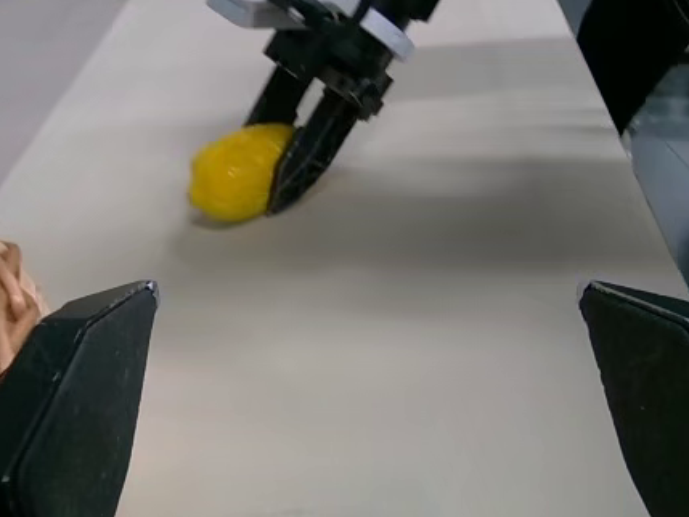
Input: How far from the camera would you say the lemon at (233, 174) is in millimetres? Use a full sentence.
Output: The photo places the lemon at (233, 174) at a depth of 339 millimetres.
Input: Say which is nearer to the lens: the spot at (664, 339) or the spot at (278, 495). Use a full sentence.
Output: Of the spot at (664, 339) and the spot at (278, 495), the shallower in depth is the spot at (664, 339).
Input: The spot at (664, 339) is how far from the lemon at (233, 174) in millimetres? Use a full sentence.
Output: The distance of the lemon at (233, 174) from the spot at (664, 339) is about 283 millimetres.
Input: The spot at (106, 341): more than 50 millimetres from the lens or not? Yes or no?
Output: Yes.
